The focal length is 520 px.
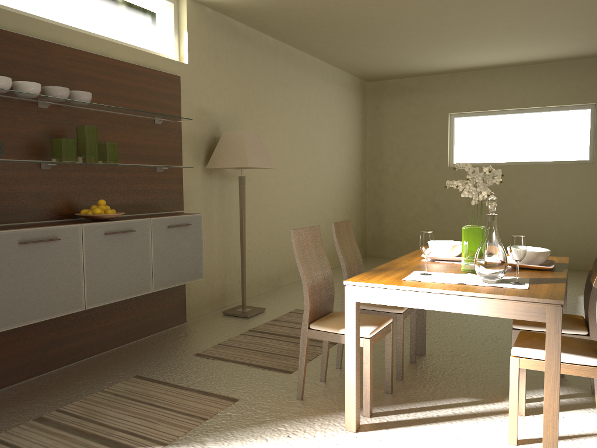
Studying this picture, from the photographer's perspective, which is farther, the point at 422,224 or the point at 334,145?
the point at 422,224

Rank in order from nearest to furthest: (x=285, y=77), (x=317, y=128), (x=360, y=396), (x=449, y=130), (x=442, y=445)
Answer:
1. (x=442, y=445)
2. (x=360, y=396)
3. (x=285, y=77)
4. (x=317, y=128)
5. (x=449, y=130)

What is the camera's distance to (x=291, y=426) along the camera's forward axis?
2.75 meters

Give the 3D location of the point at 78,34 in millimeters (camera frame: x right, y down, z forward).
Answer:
(-1589, -1374, 3744)

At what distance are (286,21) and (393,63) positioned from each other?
2451 mm

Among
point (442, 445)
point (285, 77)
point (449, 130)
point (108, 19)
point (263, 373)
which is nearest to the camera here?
point (442, 445)

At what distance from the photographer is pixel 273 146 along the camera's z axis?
6166 millimetres

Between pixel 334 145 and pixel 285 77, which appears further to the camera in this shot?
pixel 334 145

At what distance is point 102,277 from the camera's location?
3520 millimetres

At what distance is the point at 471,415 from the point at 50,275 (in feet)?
8.56

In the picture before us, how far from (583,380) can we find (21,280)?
11.6 ft

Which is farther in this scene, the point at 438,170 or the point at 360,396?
the point at 438,170

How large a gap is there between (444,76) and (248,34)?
3.84 meters

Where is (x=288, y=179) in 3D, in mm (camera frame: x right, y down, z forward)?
(-128, -561, 6498)

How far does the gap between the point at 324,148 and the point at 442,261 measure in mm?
4394

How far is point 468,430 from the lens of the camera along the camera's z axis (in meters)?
2.69

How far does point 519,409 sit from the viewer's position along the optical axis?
286 centimetres

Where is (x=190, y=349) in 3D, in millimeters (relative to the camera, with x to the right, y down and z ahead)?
(-848, 980, 4052)

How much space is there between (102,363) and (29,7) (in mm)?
2527

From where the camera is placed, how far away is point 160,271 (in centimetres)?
401

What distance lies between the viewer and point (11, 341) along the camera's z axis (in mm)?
3321

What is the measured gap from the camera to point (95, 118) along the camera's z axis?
151 inches

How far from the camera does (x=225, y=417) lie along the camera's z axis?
286 centimetres
